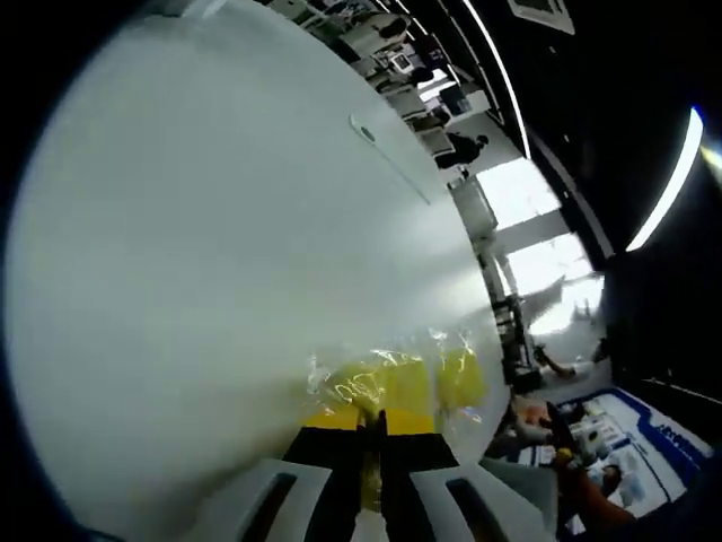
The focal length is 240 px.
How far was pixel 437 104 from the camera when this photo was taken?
240.4cm

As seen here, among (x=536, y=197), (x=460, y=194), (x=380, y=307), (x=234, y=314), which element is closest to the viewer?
(x=234, y=314)

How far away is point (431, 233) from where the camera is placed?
18.38 inches

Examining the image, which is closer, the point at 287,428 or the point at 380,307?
the point at 287,428

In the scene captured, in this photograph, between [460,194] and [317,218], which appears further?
[460,194]

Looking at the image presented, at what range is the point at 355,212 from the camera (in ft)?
0.828

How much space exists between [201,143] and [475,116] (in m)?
6.350

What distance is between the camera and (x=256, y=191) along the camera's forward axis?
5.89 inches

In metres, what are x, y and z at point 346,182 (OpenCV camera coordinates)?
(-0.031, -0.129, 0.258)

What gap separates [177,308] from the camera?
89 mm

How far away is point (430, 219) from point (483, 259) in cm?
187.6

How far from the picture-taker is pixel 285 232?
0.165 m

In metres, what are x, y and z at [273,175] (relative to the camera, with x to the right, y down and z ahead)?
(-0.082, -0.096, 0.167)

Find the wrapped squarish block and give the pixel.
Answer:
(395,384)

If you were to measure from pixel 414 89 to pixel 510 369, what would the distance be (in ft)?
7.507

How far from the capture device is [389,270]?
0.273 metres

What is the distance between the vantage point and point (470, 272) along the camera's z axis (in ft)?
2.294

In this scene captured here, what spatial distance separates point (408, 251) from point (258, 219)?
23.1cm
